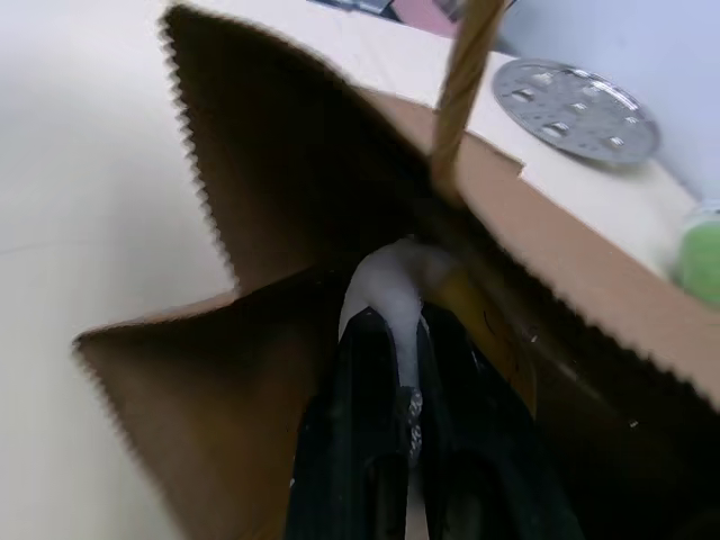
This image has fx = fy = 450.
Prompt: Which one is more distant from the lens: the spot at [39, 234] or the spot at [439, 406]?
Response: the spot at [39, 234]

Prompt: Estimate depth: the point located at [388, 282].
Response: 8.8cm

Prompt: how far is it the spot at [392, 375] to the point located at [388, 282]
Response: 2.4cm

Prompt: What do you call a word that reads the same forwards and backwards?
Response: It is called a palindrome.

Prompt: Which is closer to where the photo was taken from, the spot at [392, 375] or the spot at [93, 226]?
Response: the spot at [392, 375]

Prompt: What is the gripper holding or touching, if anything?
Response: A whitish object

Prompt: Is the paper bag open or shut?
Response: The paper bag is open.

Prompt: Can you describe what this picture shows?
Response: A dark gripper reaches into a brown paper bag with a twisted handle on a pale surface, with a round silver metal disc with holes behind it.

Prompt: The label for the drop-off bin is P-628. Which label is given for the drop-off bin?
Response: The label given is P-628.

